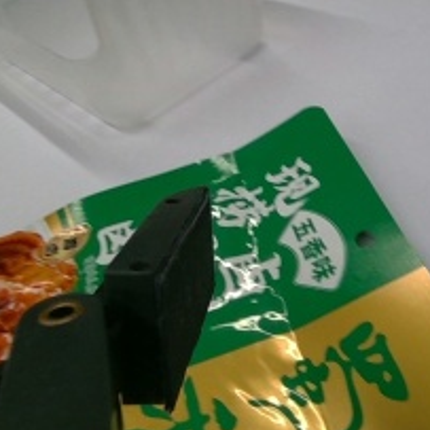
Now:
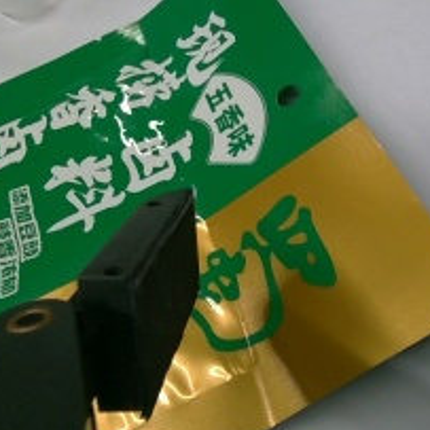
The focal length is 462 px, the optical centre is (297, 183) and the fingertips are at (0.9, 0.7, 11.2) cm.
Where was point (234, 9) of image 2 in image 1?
[318, 159]
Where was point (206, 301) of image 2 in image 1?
[294, 402]
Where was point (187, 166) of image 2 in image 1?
[276, 283]
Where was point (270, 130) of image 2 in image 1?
[349, 264]
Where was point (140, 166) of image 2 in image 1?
[235, 277]
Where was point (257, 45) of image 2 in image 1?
[338, 192]
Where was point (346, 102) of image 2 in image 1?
[414, 253]
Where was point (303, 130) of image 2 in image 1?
[378, 269]
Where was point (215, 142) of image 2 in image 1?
[300, 267]
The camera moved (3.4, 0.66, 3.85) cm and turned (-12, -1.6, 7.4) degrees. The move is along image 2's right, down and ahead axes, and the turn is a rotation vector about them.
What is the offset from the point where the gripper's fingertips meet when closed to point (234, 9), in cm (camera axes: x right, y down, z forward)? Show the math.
Same point in image 1: (318, 159)
Lens distortion: small
With the camera's turn undone = (318, 159) rotated by (12, 1.6, -7.4) degrees = (322, 56)
Parallax in x = 322 - 234 = 88 px
Pixels from centre = 322 - 297 = 25 px
Depth = (focal length * move right - pixels from centre * move ahead) / parallax = (462 * 3.4 - 25 * 3.85) / 88 = (1570.8 - 96.25) / 88 = 1474.55 / 88 = 16.8 cm
Right of the camera = (x - centre x) * depth / focal length = (234 - 297) * 16.8 / 462 = -2.3 cm
Down from the camera = (y - centre y) * depth / focal length = (9 - 183) * 16.8 / 462 = -6.3 cm
Offset = (right, down, depth) - fingertips = (-2.3, -6.3, 16.8) - (0.9, 0.7, 11.2) = (-3.2, -7.0, 5.6) cm
If I closed now, would that point be between the fingertips? no
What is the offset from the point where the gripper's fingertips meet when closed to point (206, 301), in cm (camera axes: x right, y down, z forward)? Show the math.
Same point in image 1: (294, 402)
Lens distortion: small
With the camera's turn undone = (294, 402) rotated by (12, 1.6, -7.4) degrees = (327, 291)
Parallax in x = 327 - 206 = 121 px
Pixels from centre = 327 - 297 = 30 px
Depth = (focal length * move right - pixels from centre * move ahead) / parallax = (462 * 3.4 - 30 * 3.85) / 121 = (1570.8 - 115.5) / 121 = 1455.3 / 121 = 12.0 cm
Right of the camera = (x - centre x) * depth / focal length = (206 - 297) * 12.0 / 462 = -2.4 cm
Down from the camera = (y - centre y) * depth / focal length = (301 - 183) * 12.0 / 462 = 3.1 cm
Offset = (right, down, depth) - fingertips = (-2.4, 3.1, 12.0) - (0.9, 0.7, 11.2) = (-3.3, 2.4, 0.8) cm
If I closed now, would that point be between the fingertips? no
